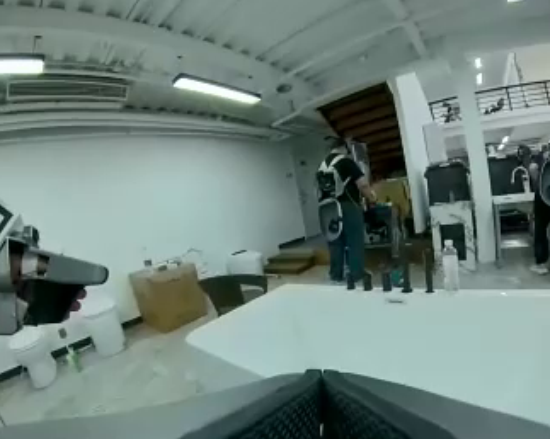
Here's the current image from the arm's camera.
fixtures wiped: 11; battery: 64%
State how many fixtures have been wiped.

11 fixtures

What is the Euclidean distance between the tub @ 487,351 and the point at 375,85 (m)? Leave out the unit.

3.93

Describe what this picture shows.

A large room with bathroom fixtures has a white bathtub in the foreground, a cardboard box and toilets by the left wall, and a person standing near a staircase.

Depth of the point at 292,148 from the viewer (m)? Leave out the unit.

5.24

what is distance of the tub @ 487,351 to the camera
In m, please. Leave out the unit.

0.62

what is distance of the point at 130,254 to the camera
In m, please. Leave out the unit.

2.91

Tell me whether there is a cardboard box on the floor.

Yes, there is a cardboard box on the floor.

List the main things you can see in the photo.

bathtub, clear bottle, cardboard box, toilets, people, stairs, ceiling lights

